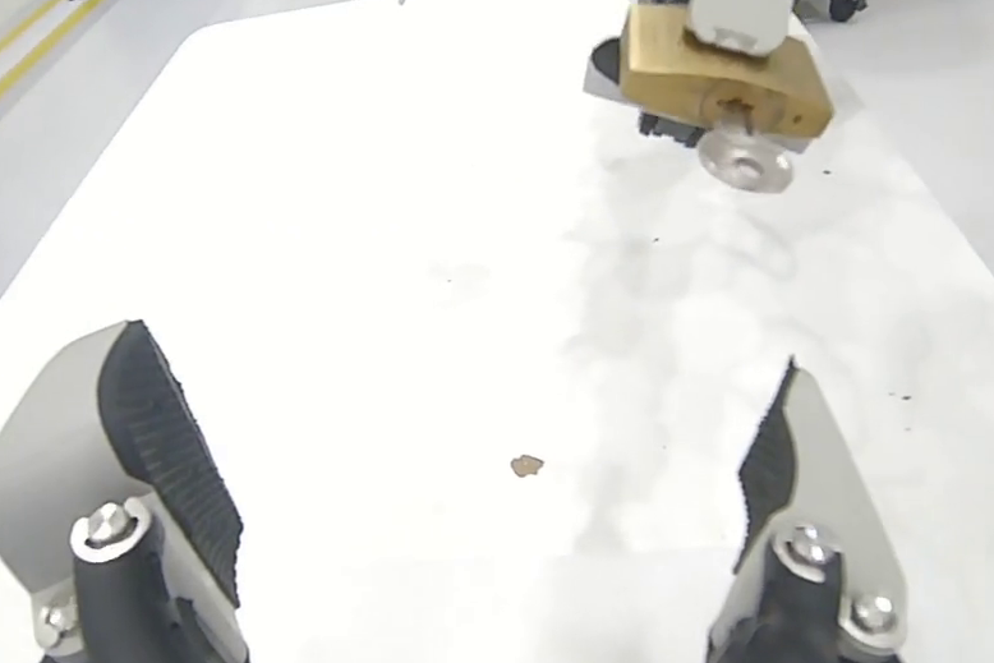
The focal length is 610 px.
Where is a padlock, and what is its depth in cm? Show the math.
Position in the image: (721, 72)
Endpoints: (618, 48), (834, 104)
Size in the image = √((834 - 618)² + (104 - 48)²) = 223 px
Physical size ≈ 4.7 cm
Depth = focal length · physical size / size in the image = 610 · 4.7 / 223 = 12.9 cm
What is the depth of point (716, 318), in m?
0.309
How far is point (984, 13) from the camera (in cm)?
174.0
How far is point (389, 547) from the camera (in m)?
0.254
